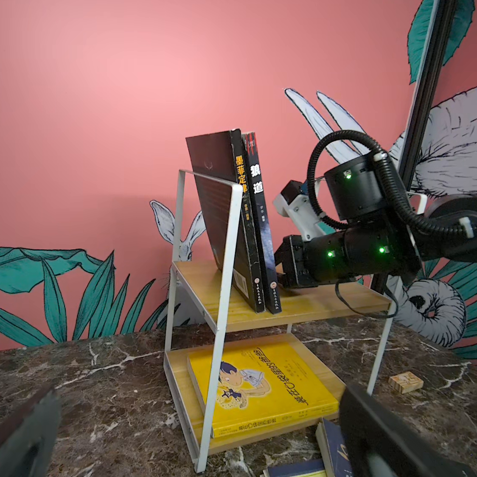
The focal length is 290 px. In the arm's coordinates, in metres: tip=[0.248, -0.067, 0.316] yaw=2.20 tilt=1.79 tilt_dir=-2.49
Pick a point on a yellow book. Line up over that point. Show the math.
Yellow book: pixel (271, 391)
Where the gripper would land: below the picture
Offset right in the picture ≈ 0.145 m
Offset up in the picture ≈ 0.308 m
Picture right, in the arm's axes = (cos(yaw), sin(yaw)) = (cos(2.20), sin(2.20)) = (-0.589, 0.808)
Picture up, in the arm's axes = (-sin(yaw), cos(yaw)) = (-0.808, -0.589)
Move = offset right × picture right + offset up × picture up = 0.145 × (-0.589, 0.808) + 0.308 × (-0.808, -0.589) = (-0.334, -0.064) m
Goal = tip + move = (0.248, -0.067) + (-0.334, -0.064) = (-0.086, -0.131) m
Distance to move = √((-0.334)² + (-0.064)²) = 0.340 m
Lined up already (within 0.02 m)? 0.340 ≥ 0.02, so no
